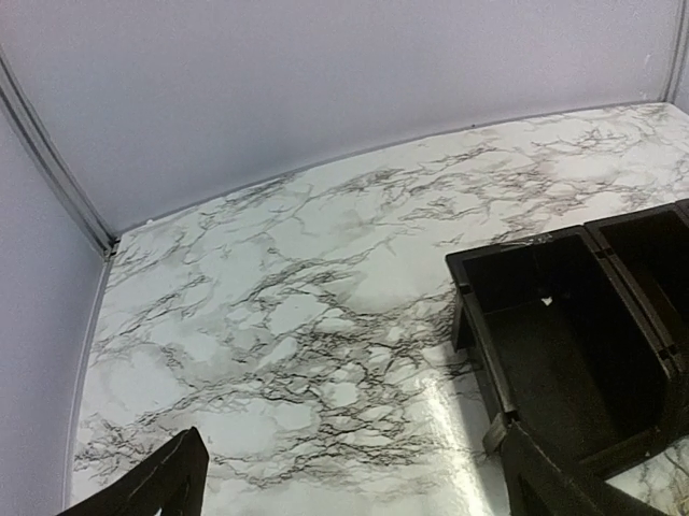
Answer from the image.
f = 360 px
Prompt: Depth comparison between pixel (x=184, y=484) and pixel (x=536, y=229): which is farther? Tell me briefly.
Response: The more distant is pixel (x=536, y=229).

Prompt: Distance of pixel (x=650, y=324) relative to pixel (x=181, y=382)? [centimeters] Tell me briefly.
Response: That's roughly 38.8 cm.

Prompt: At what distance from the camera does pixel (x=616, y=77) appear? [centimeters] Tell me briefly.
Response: Around 51.4 cm.

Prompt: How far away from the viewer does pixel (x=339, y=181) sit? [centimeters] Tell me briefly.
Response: The depth is 47.5 cm.

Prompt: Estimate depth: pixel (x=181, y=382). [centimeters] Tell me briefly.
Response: Close to 30.9 cm.

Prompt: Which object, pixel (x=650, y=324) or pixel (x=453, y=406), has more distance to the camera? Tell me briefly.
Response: The farther one is pixel (x=453, y=406).

